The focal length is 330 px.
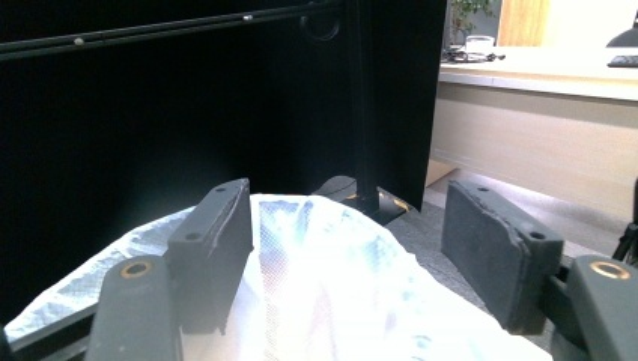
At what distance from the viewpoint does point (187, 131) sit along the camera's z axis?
1.23m

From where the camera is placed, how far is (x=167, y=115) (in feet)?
3.82

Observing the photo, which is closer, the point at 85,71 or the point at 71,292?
the point at 71,292

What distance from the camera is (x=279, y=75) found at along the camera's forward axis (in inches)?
55.72

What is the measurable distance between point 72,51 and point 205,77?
1.308 ft

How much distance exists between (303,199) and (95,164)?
1.08 meters

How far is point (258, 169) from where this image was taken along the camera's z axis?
1.51 meters

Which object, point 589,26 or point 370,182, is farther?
point 589,26

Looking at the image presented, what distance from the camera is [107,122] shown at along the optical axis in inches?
41.36

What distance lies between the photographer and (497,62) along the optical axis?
1548mm

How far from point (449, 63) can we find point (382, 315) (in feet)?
5.56

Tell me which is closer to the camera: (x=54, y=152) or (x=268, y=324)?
(x=268, y=324)

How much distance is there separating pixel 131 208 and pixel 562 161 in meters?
1.72

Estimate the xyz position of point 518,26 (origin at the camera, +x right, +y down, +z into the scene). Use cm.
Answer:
(186.2, -143.3, 302.1)

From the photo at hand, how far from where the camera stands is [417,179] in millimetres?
1568

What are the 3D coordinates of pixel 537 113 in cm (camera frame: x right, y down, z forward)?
(91.6, -27.8, 135.6)

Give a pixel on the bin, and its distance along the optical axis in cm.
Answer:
[331,300], 27.0 cm

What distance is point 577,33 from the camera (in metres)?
2.62
